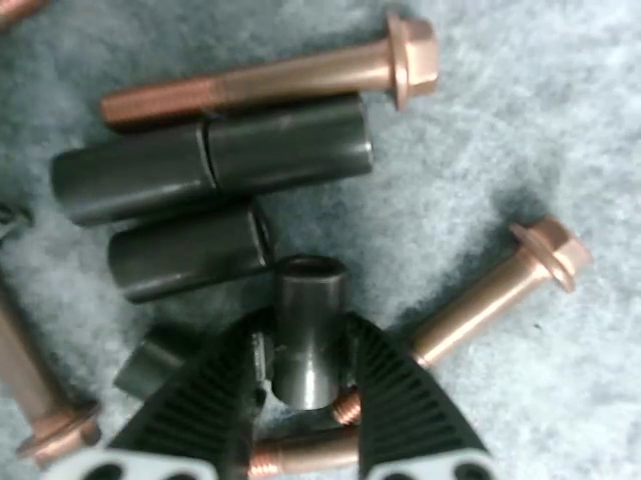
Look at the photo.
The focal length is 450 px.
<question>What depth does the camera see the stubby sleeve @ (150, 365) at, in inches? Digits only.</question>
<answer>4.3</answer>
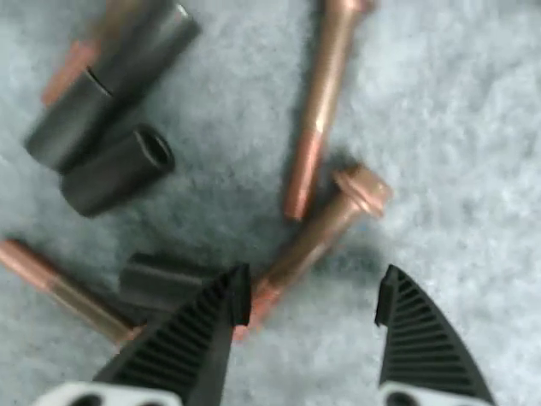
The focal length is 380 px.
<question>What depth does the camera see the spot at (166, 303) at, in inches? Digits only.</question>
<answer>4.9</answer>
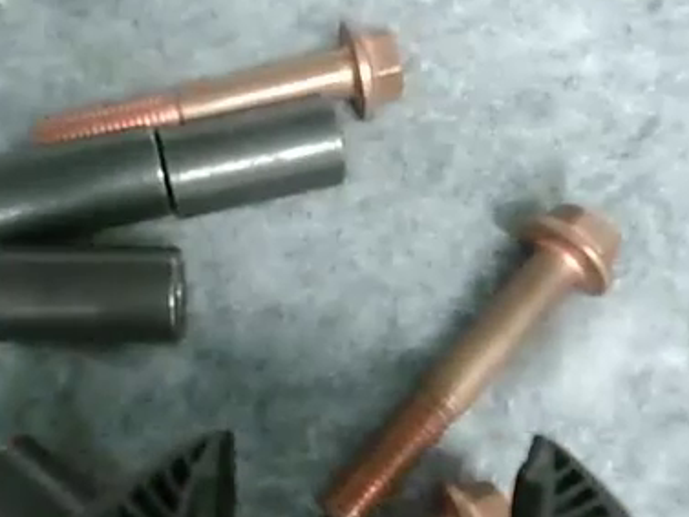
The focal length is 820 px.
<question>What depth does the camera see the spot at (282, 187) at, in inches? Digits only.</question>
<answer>6.1</answer>
